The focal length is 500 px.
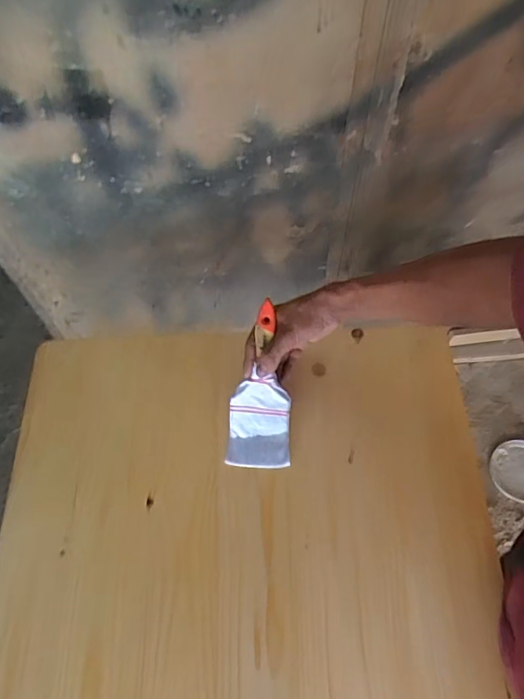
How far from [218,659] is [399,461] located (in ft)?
1.091

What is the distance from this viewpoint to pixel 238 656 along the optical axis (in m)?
0.557

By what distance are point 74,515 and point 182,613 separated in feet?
0.585

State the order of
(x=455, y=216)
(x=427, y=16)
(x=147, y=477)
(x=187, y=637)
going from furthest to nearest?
(x=455, y=216), (x=427, y=16), (x=147, y=477), (x=187, y=637)

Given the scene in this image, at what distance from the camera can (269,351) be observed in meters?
0.604

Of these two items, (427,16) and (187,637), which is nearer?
(187,637)

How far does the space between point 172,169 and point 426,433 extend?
570 mm

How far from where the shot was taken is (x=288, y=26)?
0.680m

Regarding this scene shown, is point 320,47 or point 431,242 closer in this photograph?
point 320,47

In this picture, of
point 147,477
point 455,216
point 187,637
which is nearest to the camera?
point 187,637

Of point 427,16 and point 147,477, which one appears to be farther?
point 427,16

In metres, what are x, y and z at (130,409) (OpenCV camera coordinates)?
(-0.173, 0.083, 0.649)

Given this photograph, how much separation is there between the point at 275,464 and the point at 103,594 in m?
0.259

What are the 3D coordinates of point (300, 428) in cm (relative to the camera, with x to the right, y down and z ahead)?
(5.1, 11.1, 66.7)

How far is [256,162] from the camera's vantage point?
0.847 m

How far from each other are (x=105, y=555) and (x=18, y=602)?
4.09 inches

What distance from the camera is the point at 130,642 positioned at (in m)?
0.547

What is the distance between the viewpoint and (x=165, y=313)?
3.847 ft

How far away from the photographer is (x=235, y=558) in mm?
621

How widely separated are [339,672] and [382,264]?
868mm

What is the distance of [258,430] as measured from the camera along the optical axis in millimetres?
628

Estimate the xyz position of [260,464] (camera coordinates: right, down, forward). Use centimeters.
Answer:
(-0.3, 14.9, 62.2)

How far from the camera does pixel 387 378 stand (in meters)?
0.691
